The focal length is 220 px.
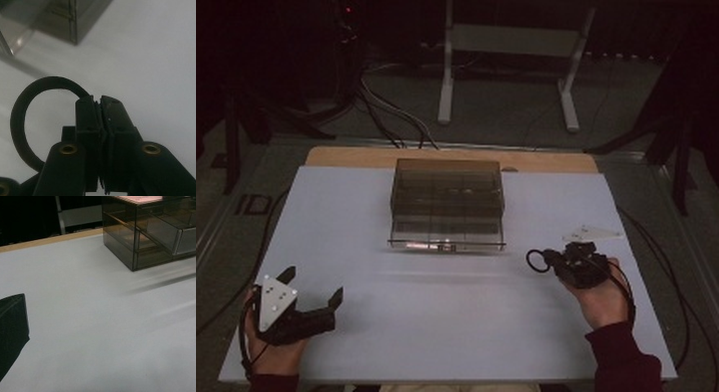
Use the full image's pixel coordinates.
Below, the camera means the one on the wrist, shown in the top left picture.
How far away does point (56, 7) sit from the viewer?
0.206 metres

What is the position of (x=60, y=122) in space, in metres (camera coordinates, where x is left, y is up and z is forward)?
(0.034, -0.022, 0.197)

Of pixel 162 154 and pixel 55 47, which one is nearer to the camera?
pixel 162 154

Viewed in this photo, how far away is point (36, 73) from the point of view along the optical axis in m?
0.222

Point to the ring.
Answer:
(35, 121)

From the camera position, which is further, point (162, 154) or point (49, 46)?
point (49, 46)

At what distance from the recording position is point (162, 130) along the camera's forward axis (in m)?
0.200

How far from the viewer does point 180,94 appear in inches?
8.66

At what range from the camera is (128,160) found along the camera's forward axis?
0.260ft

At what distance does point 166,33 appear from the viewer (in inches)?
10.26

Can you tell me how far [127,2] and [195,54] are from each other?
4.25 inches

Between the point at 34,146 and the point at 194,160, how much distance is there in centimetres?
13.5

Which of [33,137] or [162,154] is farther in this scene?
[33,137]

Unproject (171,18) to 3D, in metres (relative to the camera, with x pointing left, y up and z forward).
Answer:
(-0.087, 0.095, 0.274)

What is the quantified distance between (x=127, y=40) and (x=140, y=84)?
0.060 metres

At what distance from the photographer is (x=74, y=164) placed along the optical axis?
0.064 m

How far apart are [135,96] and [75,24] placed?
0.091 meters

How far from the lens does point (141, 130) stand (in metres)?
0.199
